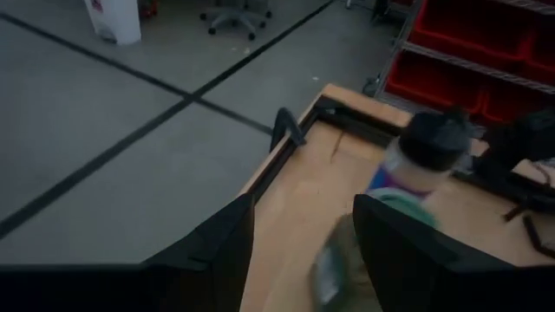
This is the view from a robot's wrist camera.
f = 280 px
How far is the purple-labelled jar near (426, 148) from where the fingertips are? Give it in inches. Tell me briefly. 5.1 inches, roughly.
